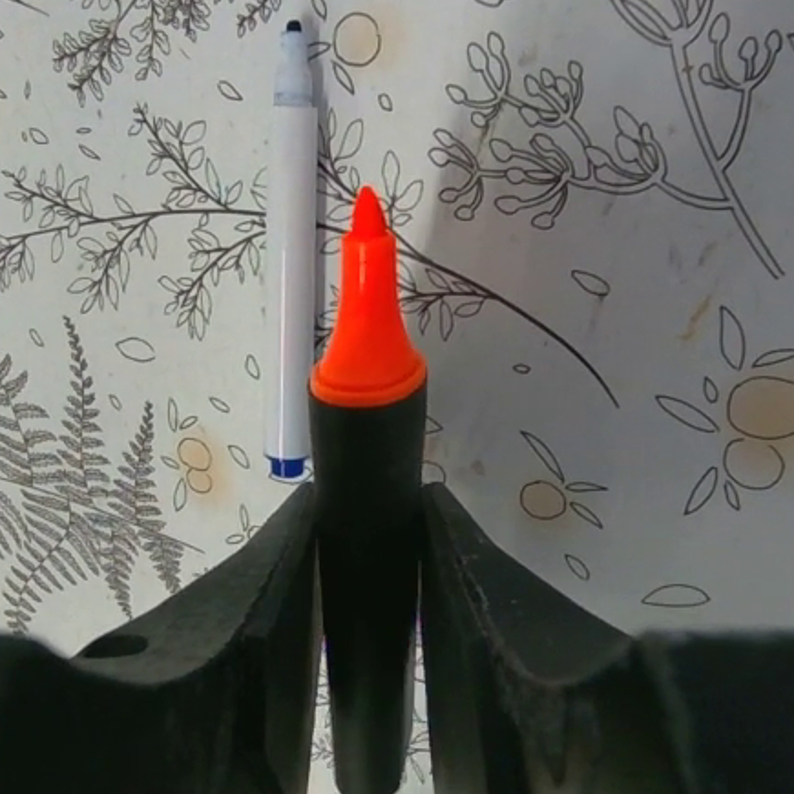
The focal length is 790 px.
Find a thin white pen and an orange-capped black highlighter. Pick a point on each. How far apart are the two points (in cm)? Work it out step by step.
Thin white pen: pixel (294, 132), depth ≈ 14.7 cm
Orange-capped black highlighter: pixel (369, 373), depth ≈ 10.9 cm
Difference in the image plane ≈ 4.8 cm
Depth difference = 14.7 - 10.9 = 3.8 cm
Distance = √(difference in the image plane² + depth difference²) = √(4.8² + 3.8²) = 6.1 cm
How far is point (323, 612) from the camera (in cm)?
13.3
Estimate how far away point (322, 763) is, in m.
0.19
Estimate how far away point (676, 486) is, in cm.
13.8
